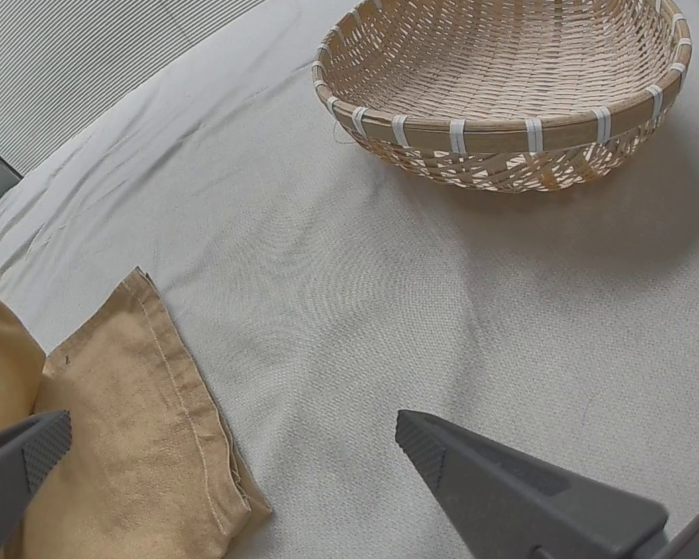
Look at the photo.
Is point 64,14 farther from the camera than point 222,341, or is it the other way around?
Answer: point 64,14
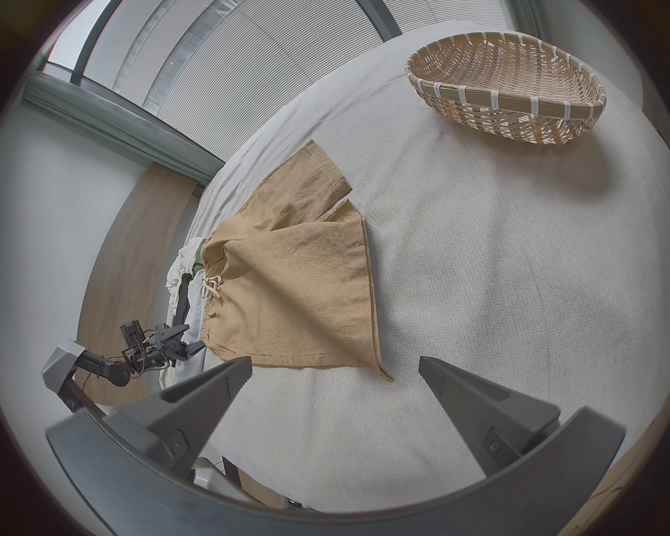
Is point 411,153 farther from the camera than point 360,386, or is it the other way around?
Answer: point 411,153
